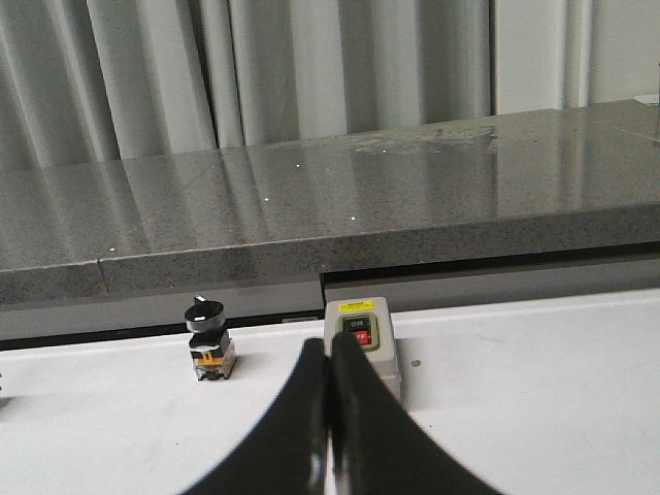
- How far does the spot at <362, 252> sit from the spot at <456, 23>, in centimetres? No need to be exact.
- 75 cm
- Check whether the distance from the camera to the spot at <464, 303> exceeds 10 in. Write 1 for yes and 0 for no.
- 1
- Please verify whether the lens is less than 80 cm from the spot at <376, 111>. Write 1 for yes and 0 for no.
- 0
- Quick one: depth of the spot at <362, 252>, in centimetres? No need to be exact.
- 51 cm
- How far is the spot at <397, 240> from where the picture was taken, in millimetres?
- 505 mm
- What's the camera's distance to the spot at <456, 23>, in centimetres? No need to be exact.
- 106 cm
